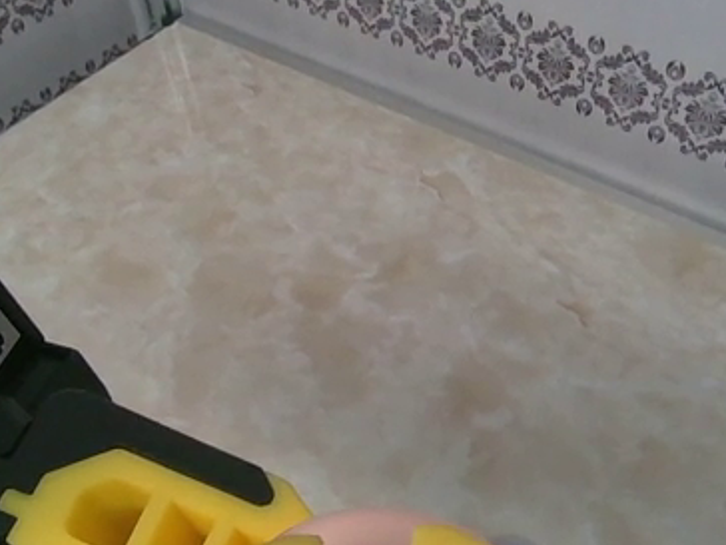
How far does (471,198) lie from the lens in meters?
0.616

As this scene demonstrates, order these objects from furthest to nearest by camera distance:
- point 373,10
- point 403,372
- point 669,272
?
point 373,10 > point 669,272 > point 403,372

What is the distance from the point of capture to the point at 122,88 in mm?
737

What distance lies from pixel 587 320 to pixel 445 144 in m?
0.207

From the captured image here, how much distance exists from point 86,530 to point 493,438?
0.384 metres

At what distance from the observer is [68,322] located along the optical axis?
0.550 m

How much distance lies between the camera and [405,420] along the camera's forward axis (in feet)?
1.595

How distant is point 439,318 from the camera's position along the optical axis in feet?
1.765

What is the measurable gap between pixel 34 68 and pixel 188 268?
0.345 m

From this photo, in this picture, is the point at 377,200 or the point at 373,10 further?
the point at 373,10

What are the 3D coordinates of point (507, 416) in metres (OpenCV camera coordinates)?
(0.089, 0.089, 0.485)

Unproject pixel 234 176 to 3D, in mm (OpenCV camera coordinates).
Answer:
(-106, -78, 645)

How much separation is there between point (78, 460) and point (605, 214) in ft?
1.754

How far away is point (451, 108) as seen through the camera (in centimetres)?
69.7

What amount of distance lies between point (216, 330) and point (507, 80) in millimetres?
314

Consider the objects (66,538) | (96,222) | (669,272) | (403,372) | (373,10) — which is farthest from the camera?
(373,10)

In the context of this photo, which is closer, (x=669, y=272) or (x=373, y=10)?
(x=669, y=272)

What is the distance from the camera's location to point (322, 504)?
0.451 metres

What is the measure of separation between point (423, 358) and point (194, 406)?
0.496 ft

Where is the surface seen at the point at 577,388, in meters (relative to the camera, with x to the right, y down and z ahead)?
(0.136, 0.073, 0.496)

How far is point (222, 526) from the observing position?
11.7 centimetres

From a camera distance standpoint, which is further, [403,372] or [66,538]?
[403,372]

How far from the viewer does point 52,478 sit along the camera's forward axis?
0.384ft
